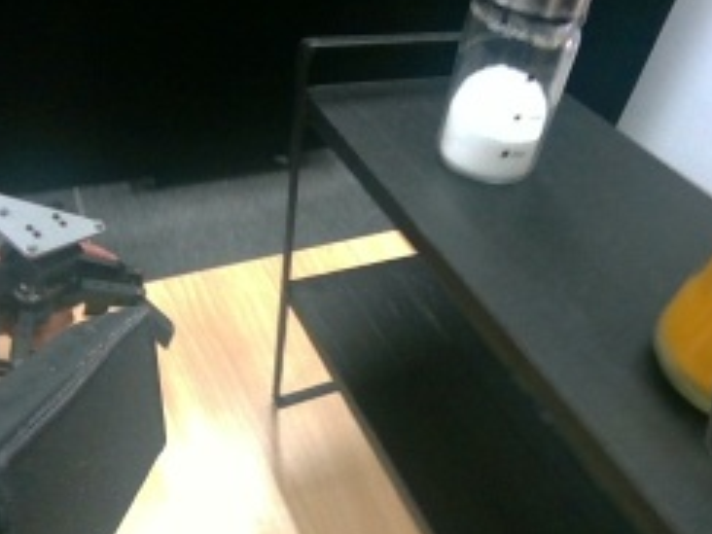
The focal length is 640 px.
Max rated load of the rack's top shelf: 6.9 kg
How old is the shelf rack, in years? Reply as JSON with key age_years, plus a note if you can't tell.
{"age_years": null, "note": "can't tell the rack's age from the photo"}

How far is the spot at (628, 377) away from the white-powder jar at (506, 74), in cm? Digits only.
18.0

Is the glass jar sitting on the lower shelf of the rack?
No, the glass jar is on the top shelf.

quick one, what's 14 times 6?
14 times 6 is 84.

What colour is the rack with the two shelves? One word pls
Black

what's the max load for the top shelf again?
6.9 kg

